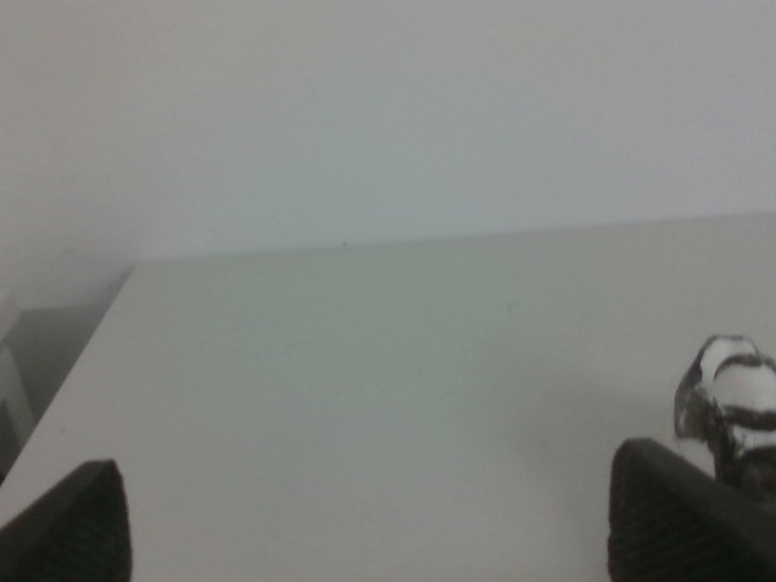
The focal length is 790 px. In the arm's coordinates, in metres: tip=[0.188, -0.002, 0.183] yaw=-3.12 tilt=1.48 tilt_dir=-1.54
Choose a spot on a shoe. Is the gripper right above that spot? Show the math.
Shoe: at (752, 428)
Where the gripper would land: below the image
Gap right in the image ≈ 0.139 m
Gap up in the image ≈ 0.152 m
Image right, in the arm's axes = (cos(yaw), sin(yaw)) = (cos(-3.12), sin(-3.12)) = (-1.000, -0.022)
Image up, in the arm's axes = (-sin(yaw), cos(yaw)) = (0.022, -1.000)
Move = gap right × image right + gap up × image up = 0.139 × (-1.000, -0.022) + 0.152 × (0.022, -1.000) = (-0.136, -0.155) m
New position = tip + move = (0.188, -0.002) + (-0.136, -0.155) = (0.052, -0.157) m
Distance to move = √((-0.136)² + (-0.155)²) = 0.206 m
Lined up (within 0.02 m)? 0.206 ≥ 0.02, so no
